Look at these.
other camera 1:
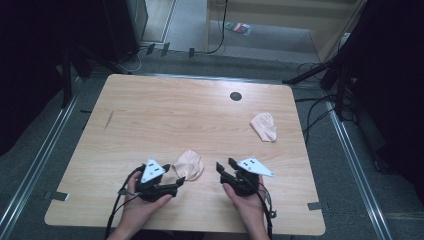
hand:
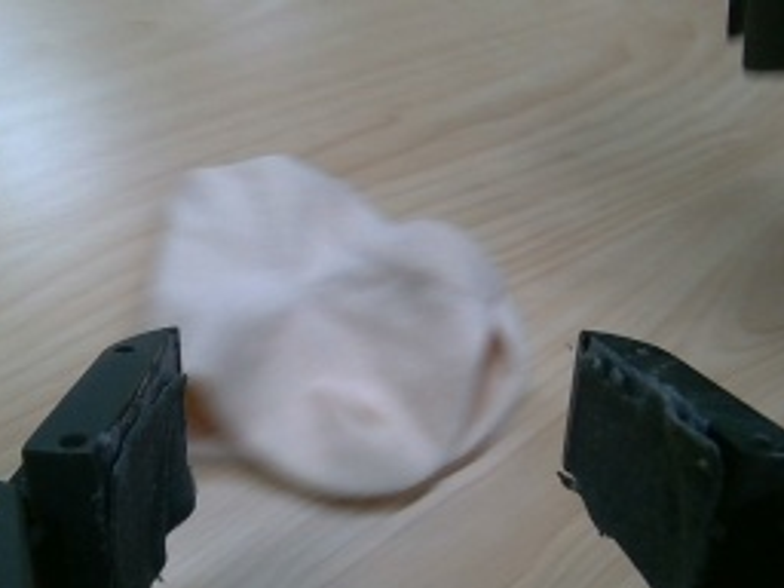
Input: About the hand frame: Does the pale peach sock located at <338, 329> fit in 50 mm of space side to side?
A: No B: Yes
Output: A
